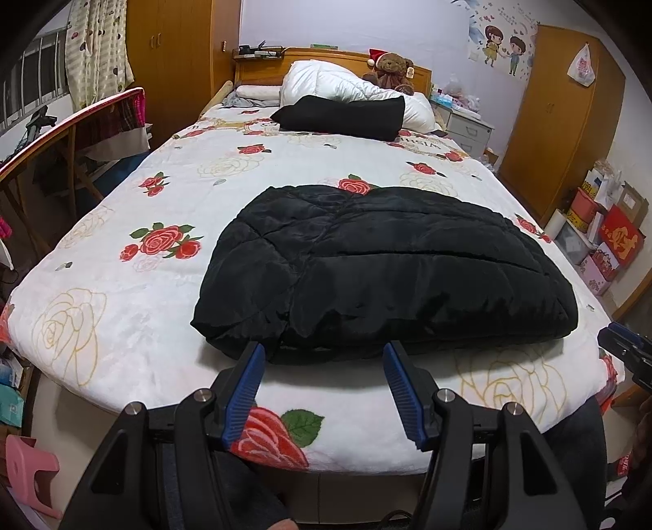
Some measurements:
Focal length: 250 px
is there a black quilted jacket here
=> Yes.
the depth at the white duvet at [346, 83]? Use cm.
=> 99.2 cm.
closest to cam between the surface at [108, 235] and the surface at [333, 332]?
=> The surface at [333, 332].
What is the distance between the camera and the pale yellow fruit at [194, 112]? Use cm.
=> Not visible.
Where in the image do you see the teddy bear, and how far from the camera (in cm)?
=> [393, 69], 115.9 cm
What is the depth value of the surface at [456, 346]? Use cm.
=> 20.6 cm.
